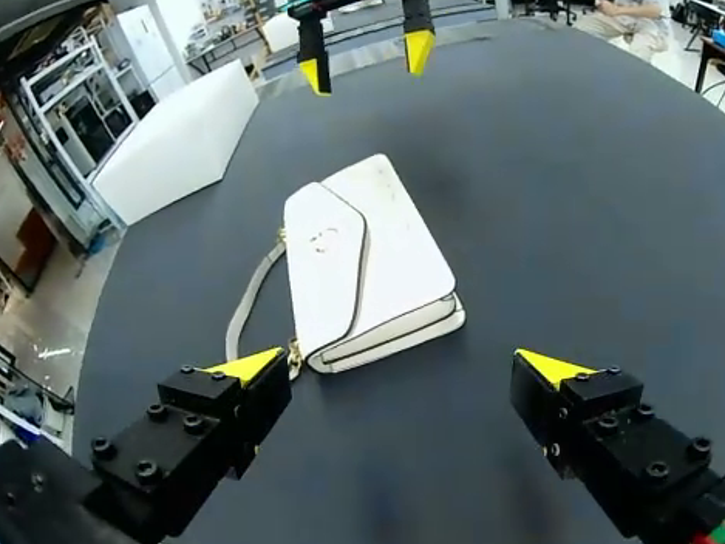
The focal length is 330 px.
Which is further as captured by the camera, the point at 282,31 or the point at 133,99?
the point at 133,99

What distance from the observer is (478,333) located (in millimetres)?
265

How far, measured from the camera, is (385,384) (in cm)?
26.7

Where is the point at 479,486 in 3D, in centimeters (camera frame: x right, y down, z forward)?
(8.1, 16.1, 19.3)

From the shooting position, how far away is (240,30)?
4.104 metres

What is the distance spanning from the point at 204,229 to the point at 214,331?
0.689 ft

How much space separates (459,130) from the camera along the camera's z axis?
1.453 ft

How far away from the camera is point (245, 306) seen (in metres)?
0.360

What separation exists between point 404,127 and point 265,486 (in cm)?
51.9

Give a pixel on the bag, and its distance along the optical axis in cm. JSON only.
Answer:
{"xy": [364, 266], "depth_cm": 27.3}

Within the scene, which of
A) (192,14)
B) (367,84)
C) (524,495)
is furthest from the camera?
(192,14)

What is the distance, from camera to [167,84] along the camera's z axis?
3877 mm

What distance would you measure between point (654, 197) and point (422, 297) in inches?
12.65

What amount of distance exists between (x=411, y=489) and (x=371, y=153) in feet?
1.420

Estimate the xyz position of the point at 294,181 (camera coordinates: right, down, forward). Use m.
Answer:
(-0.108, -0.138, 0.488)

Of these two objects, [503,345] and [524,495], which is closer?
[524,495]

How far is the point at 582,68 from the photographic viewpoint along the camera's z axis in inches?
18.80

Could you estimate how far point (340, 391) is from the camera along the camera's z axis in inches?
10.82
